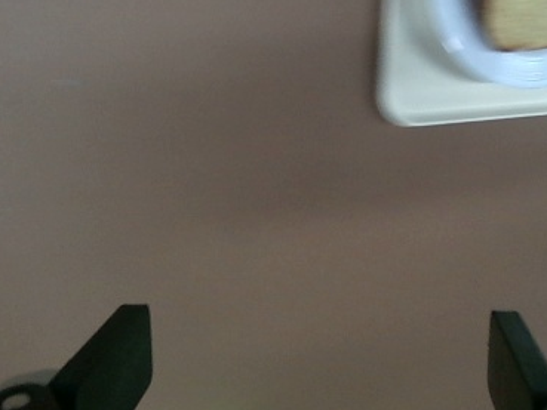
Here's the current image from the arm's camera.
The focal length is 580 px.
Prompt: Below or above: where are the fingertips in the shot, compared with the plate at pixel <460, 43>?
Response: below

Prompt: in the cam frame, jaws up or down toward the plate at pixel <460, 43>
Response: up

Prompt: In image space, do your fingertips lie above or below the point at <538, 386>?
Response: above

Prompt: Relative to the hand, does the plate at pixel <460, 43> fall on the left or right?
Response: right

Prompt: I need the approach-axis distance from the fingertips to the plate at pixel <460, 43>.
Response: 33.0 centimetres

